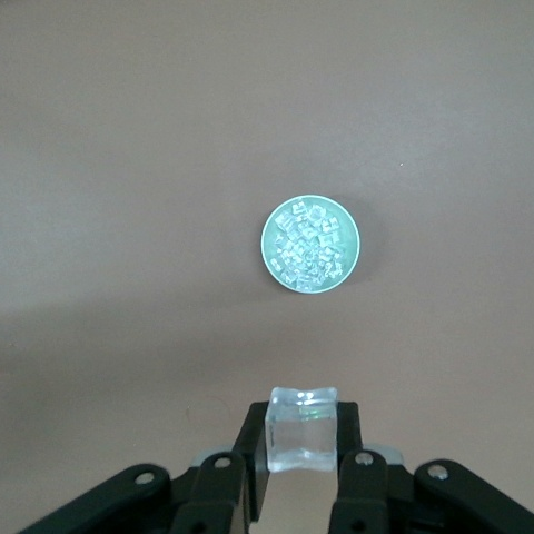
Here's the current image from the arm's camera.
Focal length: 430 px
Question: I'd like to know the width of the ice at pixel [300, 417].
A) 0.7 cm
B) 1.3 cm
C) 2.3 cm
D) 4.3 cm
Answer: C) 2.3 cm

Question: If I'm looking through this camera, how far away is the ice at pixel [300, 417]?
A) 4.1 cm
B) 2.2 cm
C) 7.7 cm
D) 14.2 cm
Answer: D) 14.2 cm

